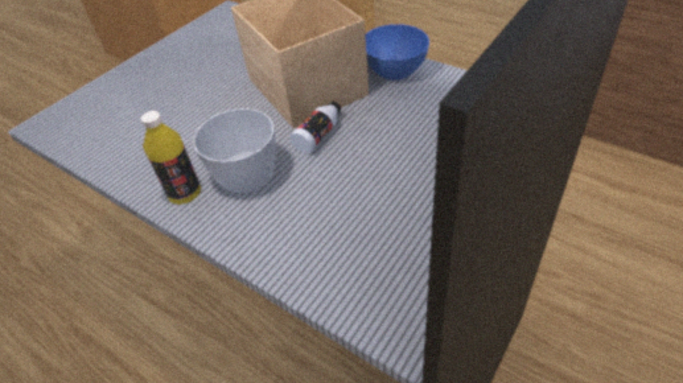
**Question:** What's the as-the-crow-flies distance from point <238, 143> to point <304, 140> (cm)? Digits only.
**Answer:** 14

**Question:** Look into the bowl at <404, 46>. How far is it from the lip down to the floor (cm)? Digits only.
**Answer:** 8

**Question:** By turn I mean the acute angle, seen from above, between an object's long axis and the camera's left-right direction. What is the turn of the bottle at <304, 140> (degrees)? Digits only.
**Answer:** 59

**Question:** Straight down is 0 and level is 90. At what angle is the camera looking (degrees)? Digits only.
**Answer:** 43

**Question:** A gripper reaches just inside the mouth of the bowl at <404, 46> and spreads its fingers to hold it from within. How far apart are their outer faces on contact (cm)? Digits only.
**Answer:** 16

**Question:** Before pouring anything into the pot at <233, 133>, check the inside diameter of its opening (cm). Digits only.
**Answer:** 15

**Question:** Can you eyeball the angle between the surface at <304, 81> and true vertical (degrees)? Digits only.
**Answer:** 0

